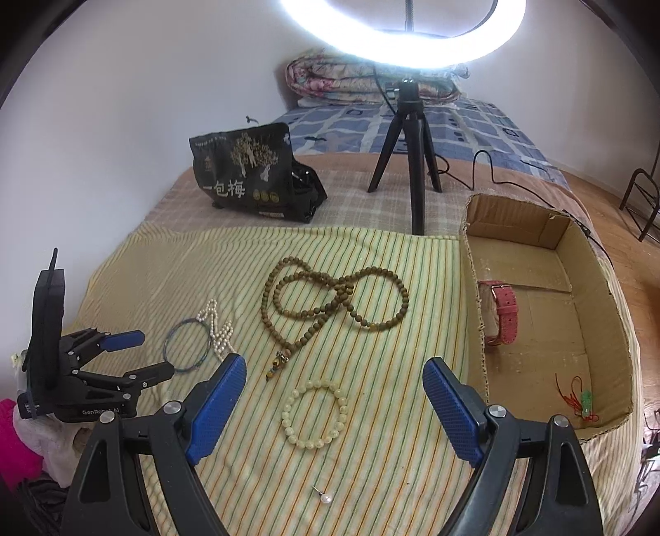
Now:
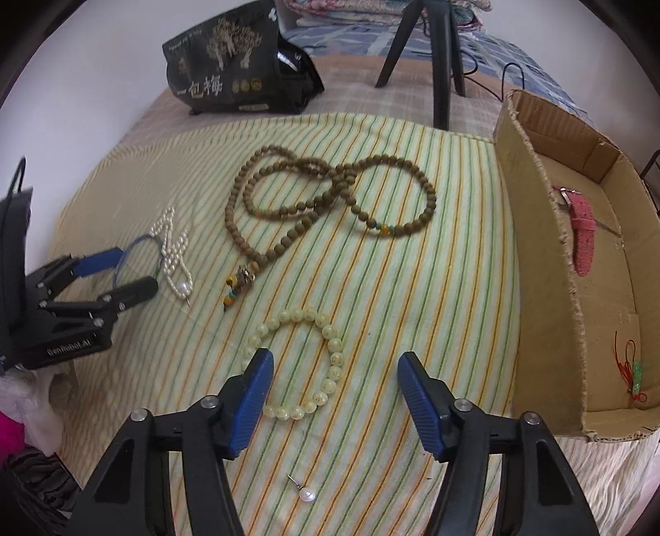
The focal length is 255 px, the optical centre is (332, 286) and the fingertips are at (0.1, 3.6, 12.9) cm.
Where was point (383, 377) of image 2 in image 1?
[373, 419]
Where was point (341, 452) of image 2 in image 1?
[348, 468]
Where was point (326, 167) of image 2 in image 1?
[332, 281]
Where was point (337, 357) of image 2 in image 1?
[344, 408]
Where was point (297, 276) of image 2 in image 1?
[316, 358]
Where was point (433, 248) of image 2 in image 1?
[405, 336]
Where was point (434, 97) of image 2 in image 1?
[412, 206]
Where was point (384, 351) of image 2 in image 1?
[373, 403]
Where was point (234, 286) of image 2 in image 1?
[275, 365]
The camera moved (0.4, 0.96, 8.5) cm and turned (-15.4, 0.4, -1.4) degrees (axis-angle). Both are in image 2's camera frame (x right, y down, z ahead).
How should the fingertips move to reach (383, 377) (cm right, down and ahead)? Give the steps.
Same point in image 1: (373, 419)
Lens distortion: too large to triangulate
Depth by eye ≈ 12.4 cm
Right of the camera ≈ 2.7 cm
Down from the camera ≈ 4.7 cm
Offset = (right, down, depth) - fingertips = (2.7, 4.7, 12.4) - (0.1, 3.6, 12.9) = (2.6, 1.1, -0.5) cm
Between the fingers? maybe
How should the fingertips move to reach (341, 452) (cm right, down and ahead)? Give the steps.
Same point in image 1: (348, 468)
Lens distortion: too large to triangulate
Depth by eye ≈ 11.2 cm
Right of the camera ≈ 0.5 cm
Down from the camera ≈ 8.6 cm
Offset = (right, down, depth) - fingertips = (0.5, 8.6, 11.2) - (0.1, 3.6, 12.9) = (0.4, 5.0, -1.7) cm
Between the fingers? no
